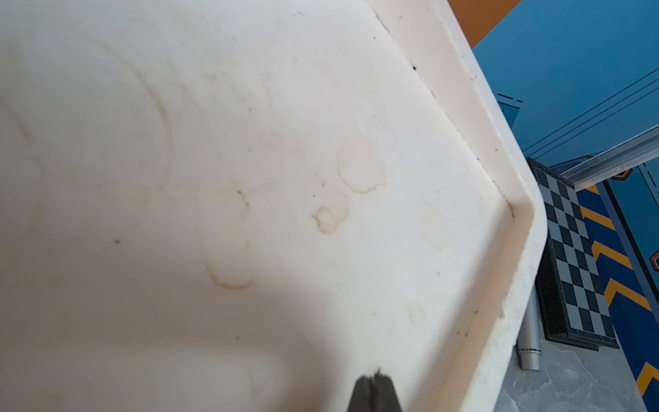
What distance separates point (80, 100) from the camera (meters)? 0.097
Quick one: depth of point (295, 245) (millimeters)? 116
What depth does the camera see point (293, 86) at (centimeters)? 13.2
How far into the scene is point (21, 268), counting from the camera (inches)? 3.3
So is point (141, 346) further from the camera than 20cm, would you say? no
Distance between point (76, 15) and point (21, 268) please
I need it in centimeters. 6.2
